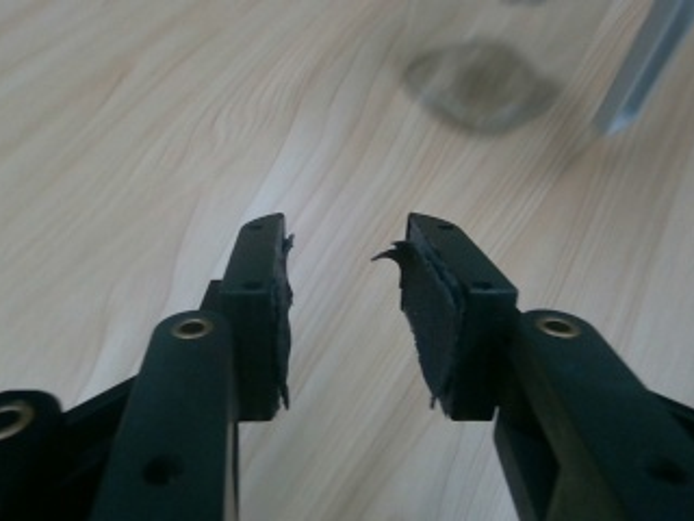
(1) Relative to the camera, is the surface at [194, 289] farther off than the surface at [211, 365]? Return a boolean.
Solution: True
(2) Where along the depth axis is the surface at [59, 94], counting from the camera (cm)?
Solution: 25.0 cm.
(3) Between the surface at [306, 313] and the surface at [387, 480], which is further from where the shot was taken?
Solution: The surface at [306, 313].
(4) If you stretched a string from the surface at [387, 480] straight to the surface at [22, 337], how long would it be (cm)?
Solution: 14.7 cm.
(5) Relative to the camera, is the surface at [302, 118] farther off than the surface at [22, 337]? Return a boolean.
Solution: True
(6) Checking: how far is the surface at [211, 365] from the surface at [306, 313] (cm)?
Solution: 11.9 cm.
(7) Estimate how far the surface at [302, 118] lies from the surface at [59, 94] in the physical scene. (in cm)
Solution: 13.8 cm.
